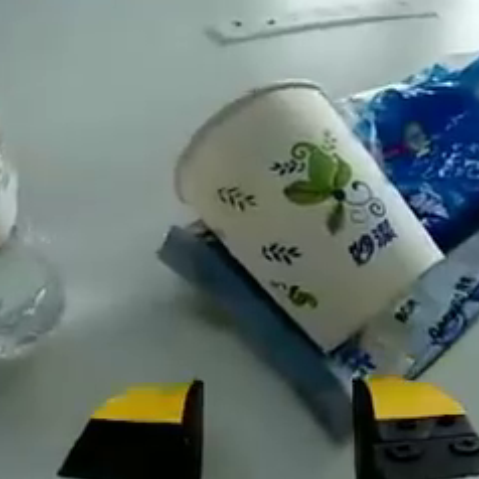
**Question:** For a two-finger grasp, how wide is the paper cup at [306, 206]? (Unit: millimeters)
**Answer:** 56mm

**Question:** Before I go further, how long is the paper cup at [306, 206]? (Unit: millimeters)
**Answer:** 84mm

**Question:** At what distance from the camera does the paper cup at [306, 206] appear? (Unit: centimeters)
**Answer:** 12.8cm

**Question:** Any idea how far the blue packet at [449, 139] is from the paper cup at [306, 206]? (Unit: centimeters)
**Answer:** 12.5cm

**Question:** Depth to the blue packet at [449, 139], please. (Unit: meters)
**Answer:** 0.211m

